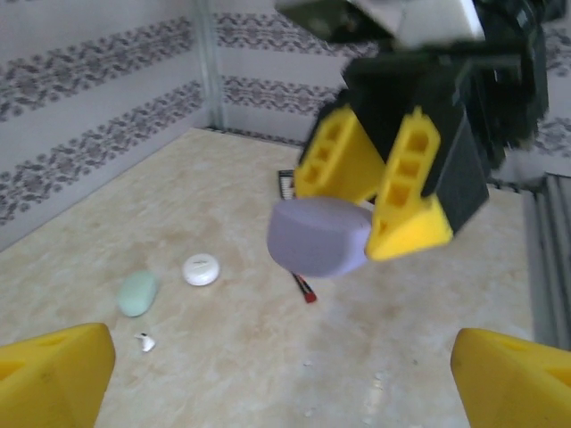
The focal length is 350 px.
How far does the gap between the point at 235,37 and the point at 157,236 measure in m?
0.489

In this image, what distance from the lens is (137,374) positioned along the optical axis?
1.208 ft

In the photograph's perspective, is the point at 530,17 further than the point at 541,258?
No

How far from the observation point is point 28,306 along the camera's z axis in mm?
442

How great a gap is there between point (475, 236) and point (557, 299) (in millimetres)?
125

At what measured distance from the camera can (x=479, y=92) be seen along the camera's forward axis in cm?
14.9

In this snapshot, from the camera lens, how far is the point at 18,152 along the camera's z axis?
51.6 cm

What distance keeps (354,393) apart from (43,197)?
0.549 metres

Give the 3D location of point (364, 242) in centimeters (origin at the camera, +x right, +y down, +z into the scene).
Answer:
(3.6, 1.1, 14.8)

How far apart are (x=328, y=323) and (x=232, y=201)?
0.287m

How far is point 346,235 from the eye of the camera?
139mm

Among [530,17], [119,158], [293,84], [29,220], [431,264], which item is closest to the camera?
[530,17]

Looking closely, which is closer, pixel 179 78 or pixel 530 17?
pixel 530 17

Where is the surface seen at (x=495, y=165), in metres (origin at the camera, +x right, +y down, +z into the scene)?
(0.109, -0.026, 0.175)

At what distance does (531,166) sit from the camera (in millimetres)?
646

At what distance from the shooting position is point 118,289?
1.511ft

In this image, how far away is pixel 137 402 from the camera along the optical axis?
0.346 metres

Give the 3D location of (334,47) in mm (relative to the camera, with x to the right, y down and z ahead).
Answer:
(107, -333, 686)

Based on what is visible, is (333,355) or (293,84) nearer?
(333,355)

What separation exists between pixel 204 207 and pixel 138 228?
4.37 inches

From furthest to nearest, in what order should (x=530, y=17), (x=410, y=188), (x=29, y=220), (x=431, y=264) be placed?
(x=29, y=220)
(x=431, y=264)
(x=530, y=17)
(x=410, y=188)

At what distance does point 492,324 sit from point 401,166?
34.7 cm

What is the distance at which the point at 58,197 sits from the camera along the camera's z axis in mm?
588
